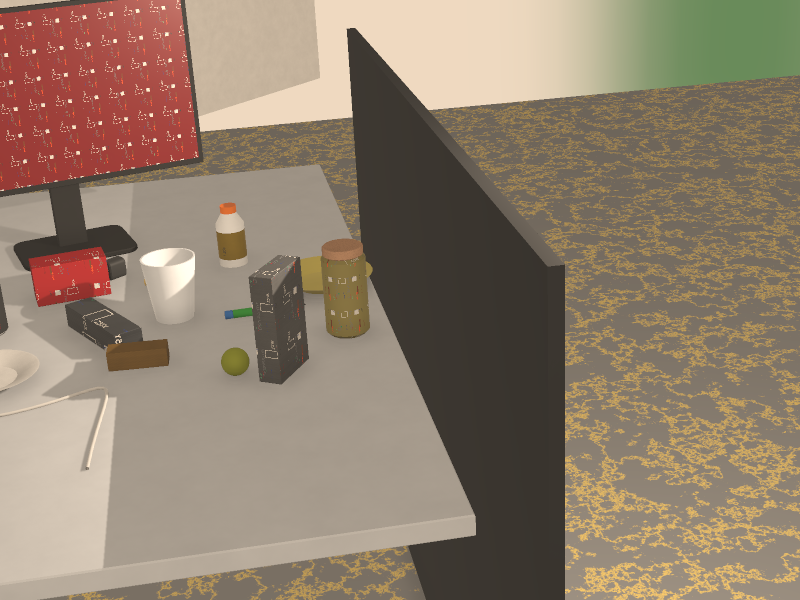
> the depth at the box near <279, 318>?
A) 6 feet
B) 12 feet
A
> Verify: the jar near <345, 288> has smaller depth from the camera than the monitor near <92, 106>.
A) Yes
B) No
A
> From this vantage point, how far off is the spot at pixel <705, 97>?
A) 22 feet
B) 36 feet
A
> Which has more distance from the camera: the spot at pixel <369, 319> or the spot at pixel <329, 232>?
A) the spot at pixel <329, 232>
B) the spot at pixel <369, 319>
A
